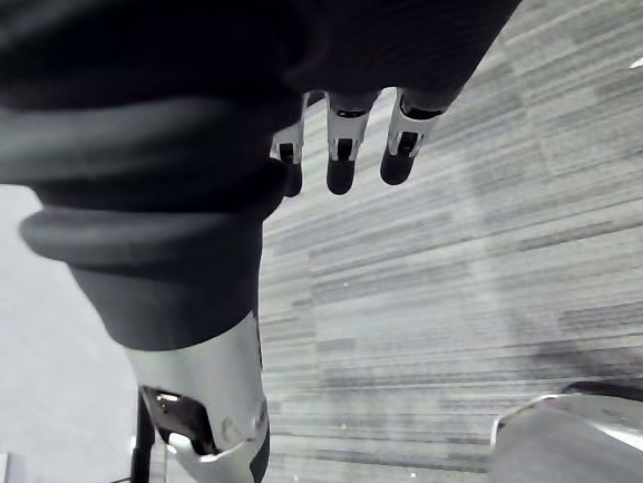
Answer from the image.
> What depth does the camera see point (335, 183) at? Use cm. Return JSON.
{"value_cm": 18}
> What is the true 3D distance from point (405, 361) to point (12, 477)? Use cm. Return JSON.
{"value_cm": 82}
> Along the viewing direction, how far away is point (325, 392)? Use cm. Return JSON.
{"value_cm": 67}
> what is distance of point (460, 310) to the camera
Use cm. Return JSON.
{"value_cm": 58}
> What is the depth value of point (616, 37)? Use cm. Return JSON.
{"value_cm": 56}
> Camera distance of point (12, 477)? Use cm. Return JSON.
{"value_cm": 62}
